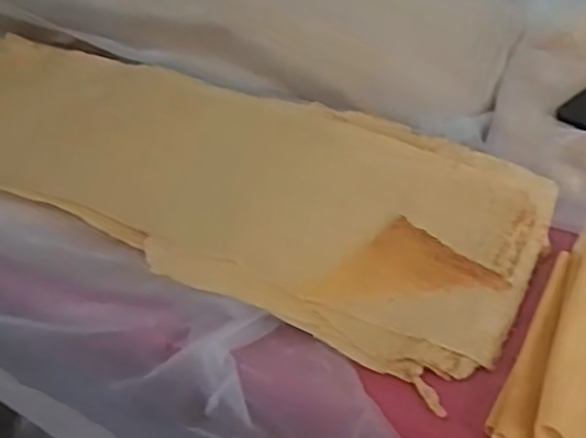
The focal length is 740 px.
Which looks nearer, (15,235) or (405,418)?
(405,418)

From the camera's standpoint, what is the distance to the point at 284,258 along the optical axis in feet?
2.500

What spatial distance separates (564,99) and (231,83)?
1.372 ft

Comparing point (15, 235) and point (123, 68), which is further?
point (123, 68)

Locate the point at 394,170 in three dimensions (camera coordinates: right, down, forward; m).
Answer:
(0.115, -0.054, 0.841)

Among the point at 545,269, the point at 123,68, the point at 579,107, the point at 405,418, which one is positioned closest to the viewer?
the point at 405,418

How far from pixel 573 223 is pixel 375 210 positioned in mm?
219

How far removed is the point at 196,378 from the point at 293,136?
0.310 m

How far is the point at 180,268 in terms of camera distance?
73.7 centimetres

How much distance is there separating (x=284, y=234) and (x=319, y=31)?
0.355 metres

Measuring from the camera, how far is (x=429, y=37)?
3.358ft

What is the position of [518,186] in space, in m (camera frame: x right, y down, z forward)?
(0.251, -0.036, 0.823)

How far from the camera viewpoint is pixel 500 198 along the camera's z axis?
817mm

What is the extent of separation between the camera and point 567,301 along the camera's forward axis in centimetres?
71.2

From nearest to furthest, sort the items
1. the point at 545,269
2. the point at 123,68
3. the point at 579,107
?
the point at 545,269 < the point at 579,107 < the point at 123,68

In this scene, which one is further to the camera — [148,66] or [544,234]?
[148,66]

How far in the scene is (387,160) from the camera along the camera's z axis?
84.9 centimetres

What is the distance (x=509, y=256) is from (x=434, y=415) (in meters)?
0.218

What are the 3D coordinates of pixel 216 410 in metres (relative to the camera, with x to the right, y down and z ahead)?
(-0.072, 0.180, 0.696)

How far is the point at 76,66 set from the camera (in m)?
0.952

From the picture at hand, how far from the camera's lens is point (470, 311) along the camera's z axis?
0.728 metres

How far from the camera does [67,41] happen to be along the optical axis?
3.619 ft

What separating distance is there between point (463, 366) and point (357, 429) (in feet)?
0.411
